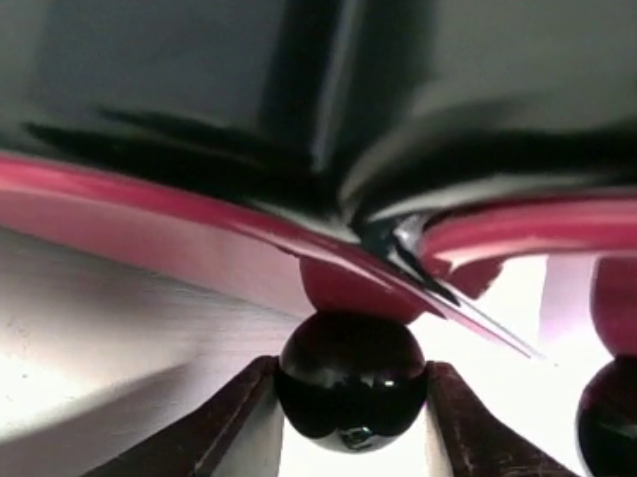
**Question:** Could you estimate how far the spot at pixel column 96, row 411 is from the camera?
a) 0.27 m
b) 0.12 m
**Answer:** b

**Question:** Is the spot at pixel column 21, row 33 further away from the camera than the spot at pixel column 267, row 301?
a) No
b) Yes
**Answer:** a

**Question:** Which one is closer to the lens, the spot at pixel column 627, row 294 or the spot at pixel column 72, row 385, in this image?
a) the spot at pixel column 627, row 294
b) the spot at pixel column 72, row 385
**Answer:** a

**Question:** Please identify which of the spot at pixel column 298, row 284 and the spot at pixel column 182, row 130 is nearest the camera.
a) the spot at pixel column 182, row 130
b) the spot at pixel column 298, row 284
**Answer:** a

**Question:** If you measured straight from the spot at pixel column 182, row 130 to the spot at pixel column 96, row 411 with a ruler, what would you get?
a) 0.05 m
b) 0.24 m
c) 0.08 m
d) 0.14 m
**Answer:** c

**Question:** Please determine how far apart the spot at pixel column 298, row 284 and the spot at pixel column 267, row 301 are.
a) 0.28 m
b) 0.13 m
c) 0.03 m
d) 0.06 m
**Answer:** c

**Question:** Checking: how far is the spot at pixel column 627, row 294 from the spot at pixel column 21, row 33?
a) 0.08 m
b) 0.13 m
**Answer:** a

